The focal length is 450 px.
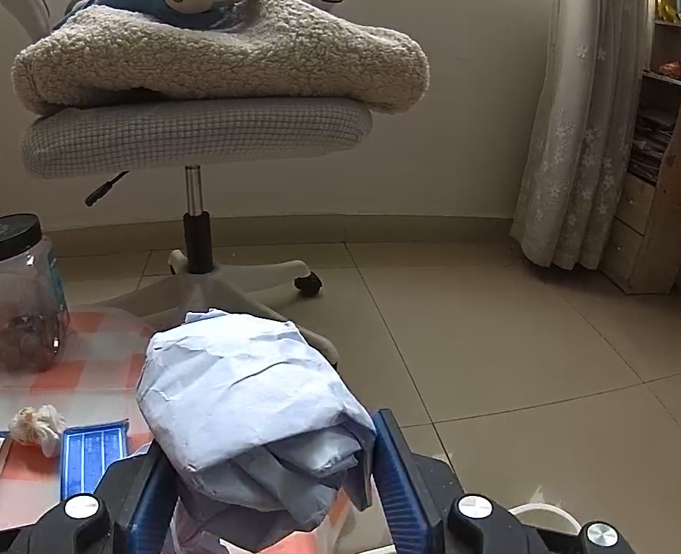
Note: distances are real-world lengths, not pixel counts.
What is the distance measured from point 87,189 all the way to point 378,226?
901mm

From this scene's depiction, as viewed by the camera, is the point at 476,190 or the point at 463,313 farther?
the point at 476,190

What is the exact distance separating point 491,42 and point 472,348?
0.935 meters

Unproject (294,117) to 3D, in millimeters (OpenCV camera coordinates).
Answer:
(-52, -192, 515)

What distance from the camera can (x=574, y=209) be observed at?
1194 millimetres

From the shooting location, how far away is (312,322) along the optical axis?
39.36 inches

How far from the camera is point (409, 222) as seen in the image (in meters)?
1.420

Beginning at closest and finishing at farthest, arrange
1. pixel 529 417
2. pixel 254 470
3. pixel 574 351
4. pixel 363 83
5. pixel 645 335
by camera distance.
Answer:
pixel 254 470
pixel 363 83
pixel 529 417
pixel 574 351
pixel 645 335

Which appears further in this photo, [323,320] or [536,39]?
[536,39]

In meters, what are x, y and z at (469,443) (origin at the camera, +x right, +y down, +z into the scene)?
(0.231, 0.282, 0.720)

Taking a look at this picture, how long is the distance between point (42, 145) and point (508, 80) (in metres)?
1.317

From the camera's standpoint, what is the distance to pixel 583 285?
51.01 inches

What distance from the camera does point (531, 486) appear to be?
0.639 metres

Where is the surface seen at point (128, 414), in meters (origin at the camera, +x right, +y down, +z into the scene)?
(-0.197, 0.127, 0.371)

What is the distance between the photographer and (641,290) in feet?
4.235

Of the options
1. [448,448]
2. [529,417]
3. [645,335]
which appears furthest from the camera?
[645,335]

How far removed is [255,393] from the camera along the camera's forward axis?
92 mm

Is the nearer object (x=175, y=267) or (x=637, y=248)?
(x=175, y=267)

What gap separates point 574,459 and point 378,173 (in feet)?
3.165

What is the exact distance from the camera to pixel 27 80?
40.5 cm

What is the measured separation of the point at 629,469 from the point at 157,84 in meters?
0.982

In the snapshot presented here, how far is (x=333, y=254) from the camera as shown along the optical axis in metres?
1.323

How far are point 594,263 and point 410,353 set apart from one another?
31.54 inches
